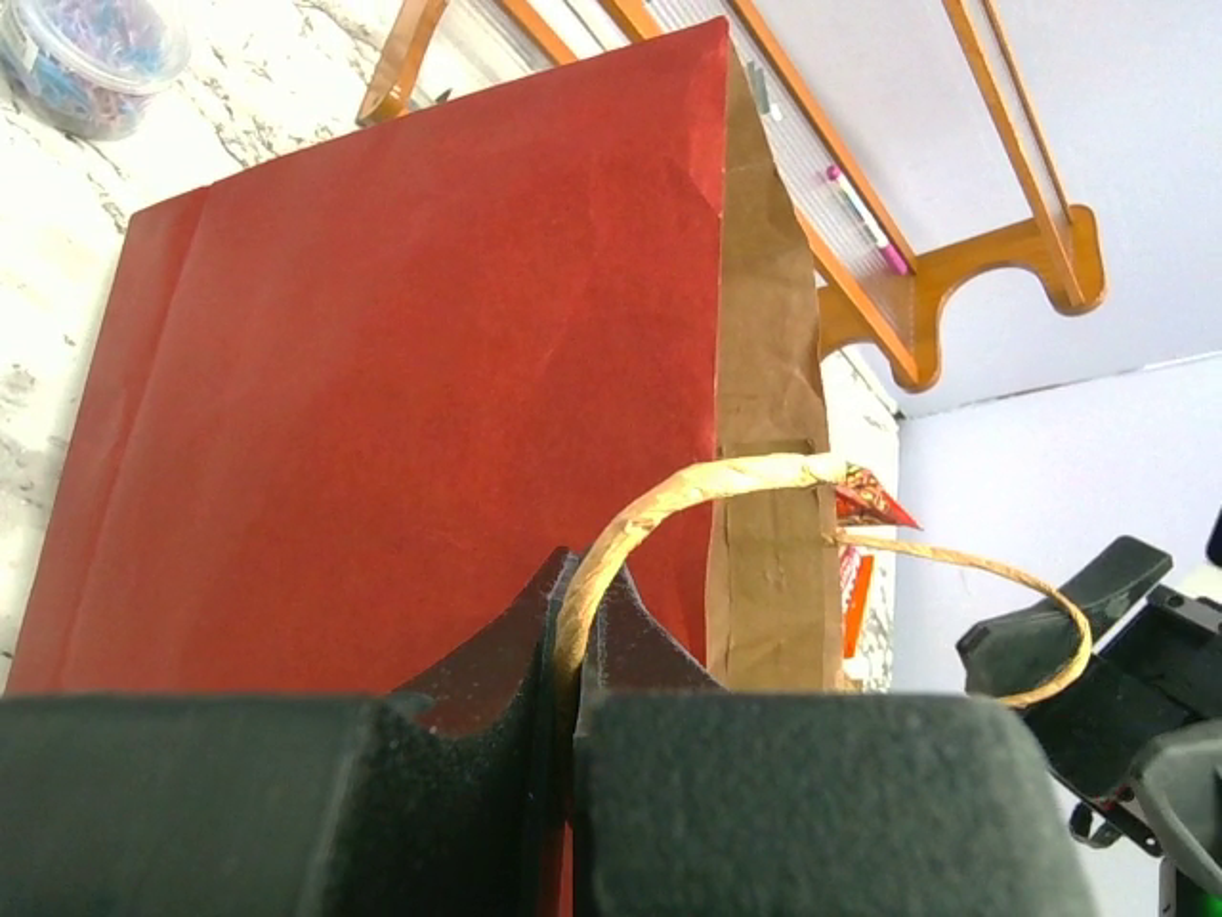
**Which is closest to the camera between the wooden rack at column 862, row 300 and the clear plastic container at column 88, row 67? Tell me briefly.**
The clear plastic container, by the look of it.

